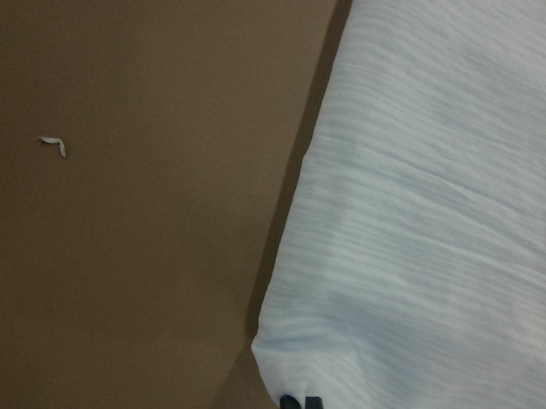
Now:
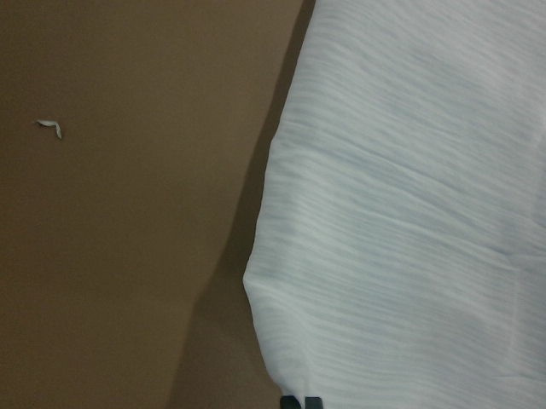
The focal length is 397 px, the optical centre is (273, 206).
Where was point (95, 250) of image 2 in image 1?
[104, 284]
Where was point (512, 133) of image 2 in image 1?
out of view
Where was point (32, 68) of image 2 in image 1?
[36, 79]
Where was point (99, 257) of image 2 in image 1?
[108, 293]
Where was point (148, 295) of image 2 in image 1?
[164, 336]
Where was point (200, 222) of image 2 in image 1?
[223, 252]
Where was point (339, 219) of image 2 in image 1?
[383, 247]
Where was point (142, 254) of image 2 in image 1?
[158, 289]
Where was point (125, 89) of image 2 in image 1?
[139, 101]
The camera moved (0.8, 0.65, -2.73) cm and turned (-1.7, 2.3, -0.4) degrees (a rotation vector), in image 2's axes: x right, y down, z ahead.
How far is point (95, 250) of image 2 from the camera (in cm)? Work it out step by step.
In image 1: (104, 284)
Lens distortion: small
Corrected for the turn = (104, 284) rotated by (1.7, -2.3, 0.4) degrees = (85, 272)
Disparity in y = 272 - 250 = 22 px
Pixels from centre = 272 - 206 = 66 px
Depth = (focal length * move down - pixels from centre * move ahead) / disparity = (397 * 0.65 - 66 * (-2.73)) / 22 = (258.05 - (-180.18)) / 22 = 438.23 / 22 = 19.9 cm
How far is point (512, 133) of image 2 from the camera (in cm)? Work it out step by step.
In image 1: out of view, so can't triangulate
Estimated depth ~ 23.7 cm
